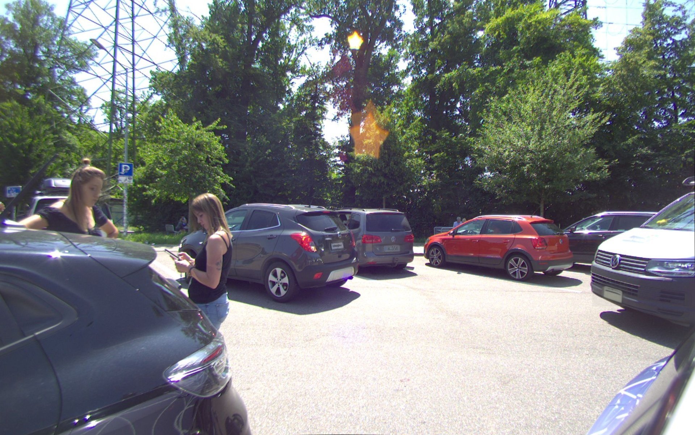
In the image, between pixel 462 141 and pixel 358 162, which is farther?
pixel 462 141

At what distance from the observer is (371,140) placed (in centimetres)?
1842

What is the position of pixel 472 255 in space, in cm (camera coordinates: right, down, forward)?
(335, 104, 928)

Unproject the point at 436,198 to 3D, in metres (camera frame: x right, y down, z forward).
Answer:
(6.70, -1.00, 25.89)

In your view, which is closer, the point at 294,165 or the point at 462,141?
the point at 462,141

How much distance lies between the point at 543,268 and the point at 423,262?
3580 millimetres

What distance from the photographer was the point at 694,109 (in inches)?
844

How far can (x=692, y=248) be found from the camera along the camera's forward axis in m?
4.19

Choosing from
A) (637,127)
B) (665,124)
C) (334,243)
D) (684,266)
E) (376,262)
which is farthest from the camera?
(665,124)

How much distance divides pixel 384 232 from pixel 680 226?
17.6 ft

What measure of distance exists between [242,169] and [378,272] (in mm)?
19396

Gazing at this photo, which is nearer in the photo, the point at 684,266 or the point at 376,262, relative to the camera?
the point at 684,266

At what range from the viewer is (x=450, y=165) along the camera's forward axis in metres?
25.7

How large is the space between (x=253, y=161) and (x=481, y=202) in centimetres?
1699

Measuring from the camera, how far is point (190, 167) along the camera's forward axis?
58.1 feet

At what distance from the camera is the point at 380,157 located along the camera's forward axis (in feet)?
58.7

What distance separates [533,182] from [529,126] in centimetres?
256

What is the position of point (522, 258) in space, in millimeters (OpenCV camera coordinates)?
(4116, 995, 8218)

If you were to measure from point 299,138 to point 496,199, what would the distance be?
14.8 meters

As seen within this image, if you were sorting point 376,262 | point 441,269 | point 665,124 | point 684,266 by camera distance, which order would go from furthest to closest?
point 665,124 → point 441,269 → point 376,262 → point 684,266

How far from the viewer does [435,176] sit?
27.4 meters

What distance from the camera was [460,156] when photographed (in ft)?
98.8

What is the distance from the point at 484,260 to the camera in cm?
907
